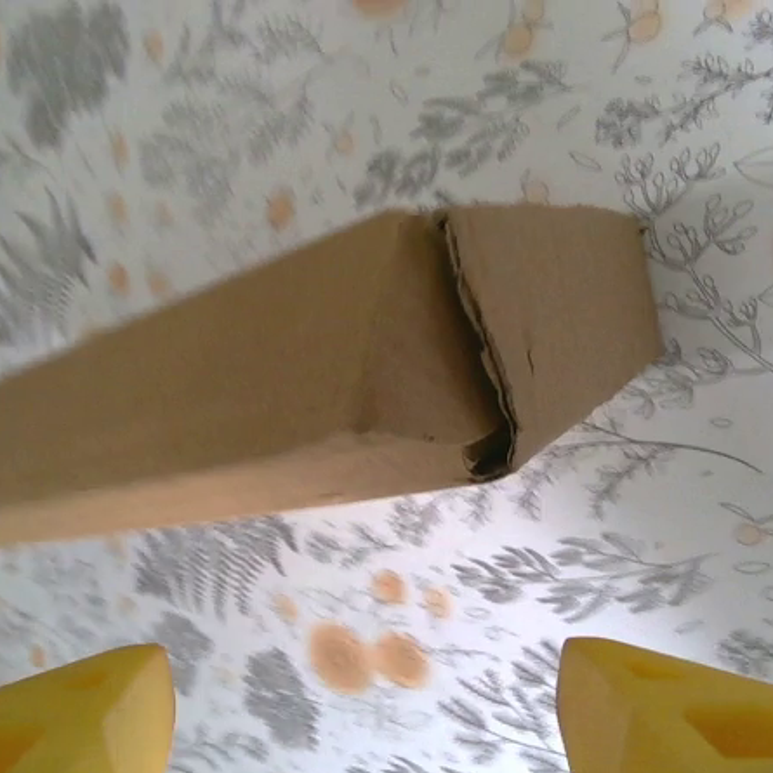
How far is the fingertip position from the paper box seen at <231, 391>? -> approx 58 mm
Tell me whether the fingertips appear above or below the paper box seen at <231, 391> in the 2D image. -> below
